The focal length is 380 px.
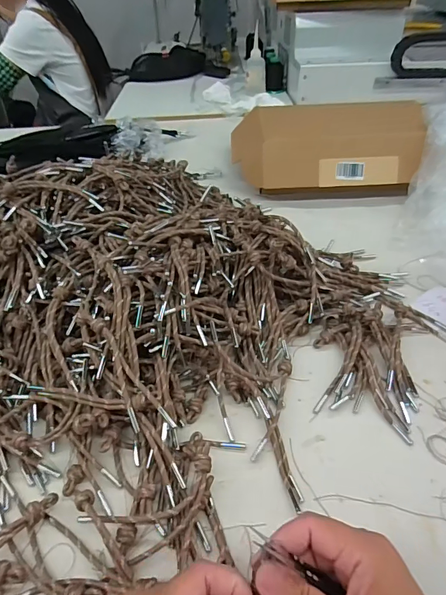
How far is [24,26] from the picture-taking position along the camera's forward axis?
4.211 feet

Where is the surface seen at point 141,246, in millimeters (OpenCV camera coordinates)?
(-99, -62, 467)

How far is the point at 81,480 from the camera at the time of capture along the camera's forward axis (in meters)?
0.36

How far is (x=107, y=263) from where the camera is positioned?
430 millimetres

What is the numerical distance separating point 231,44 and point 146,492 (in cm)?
200.9

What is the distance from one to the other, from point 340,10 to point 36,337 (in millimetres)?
1231

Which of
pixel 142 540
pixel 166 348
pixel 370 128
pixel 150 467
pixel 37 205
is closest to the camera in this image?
pixel 142 540

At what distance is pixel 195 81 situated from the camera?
1350 millimetres

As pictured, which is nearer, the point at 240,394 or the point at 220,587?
the point at 220,587

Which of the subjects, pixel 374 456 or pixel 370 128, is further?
pixel 370 128

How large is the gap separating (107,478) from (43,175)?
41.3 centimetres

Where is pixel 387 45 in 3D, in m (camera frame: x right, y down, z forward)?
(0.475, -0.730, 1.113)

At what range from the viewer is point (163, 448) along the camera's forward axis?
358mm

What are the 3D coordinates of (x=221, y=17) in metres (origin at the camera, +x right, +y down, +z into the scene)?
(-0.006, -1.082, 1.489)

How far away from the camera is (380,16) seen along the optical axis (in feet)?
3.61

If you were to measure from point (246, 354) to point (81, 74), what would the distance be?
1.40 m

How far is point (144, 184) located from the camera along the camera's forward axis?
1.925 ft

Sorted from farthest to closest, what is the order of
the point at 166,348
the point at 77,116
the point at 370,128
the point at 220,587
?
1. the point at 77,116
2. the point at 370,128
3. the point at 166,348
4. the point at 220,587

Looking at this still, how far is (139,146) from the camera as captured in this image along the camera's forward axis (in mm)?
888

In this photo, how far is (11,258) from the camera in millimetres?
494

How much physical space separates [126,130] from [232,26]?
4.073 feet

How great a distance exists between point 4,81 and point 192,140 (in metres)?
0.87

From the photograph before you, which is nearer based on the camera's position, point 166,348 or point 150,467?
point 150,467
